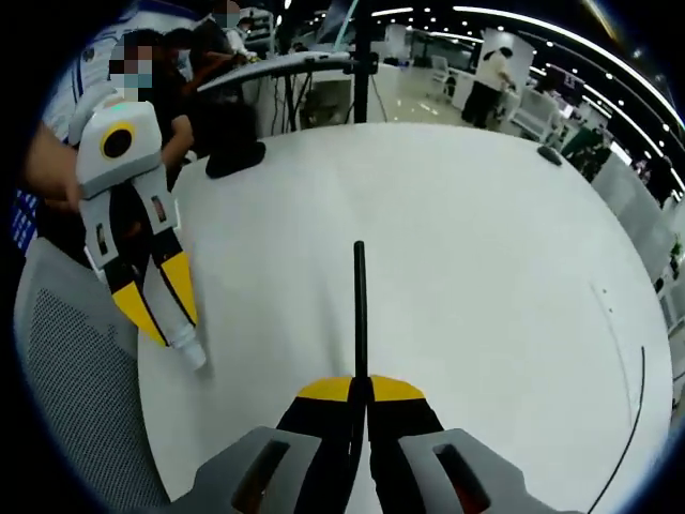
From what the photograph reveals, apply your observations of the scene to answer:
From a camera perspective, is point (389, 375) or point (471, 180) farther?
point (471, 180)

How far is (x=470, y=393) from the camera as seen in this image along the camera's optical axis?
139 millimetres

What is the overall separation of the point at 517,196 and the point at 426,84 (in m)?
5.037

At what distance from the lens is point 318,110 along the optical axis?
6.342 feet

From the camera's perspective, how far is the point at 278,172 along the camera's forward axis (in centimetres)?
28.1

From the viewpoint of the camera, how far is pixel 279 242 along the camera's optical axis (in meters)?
0.213

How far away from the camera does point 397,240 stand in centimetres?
22.1

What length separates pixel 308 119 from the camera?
6.350ft

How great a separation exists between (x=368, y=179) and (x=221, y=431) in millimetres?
309

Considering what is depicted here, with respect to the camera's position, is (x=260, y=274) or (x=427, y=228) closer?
(x=260, y=274)

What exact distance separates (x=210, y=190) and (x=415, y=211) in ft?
0.915

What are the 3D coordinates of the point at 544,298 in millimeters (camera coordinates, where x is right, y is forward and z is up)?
(218, 187, -37)

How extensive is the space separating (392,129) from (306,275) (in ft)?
1.167

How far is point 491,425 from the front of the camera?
122 mm

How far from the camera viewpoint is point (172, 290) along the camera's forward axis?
11.3cm

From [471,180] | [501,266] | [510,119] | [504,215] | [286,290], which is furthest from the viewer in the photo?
[510,119]

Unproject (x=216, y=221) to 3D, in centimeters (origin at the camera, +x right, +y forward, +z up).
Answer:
(-16.0, 22.9, 5.3)
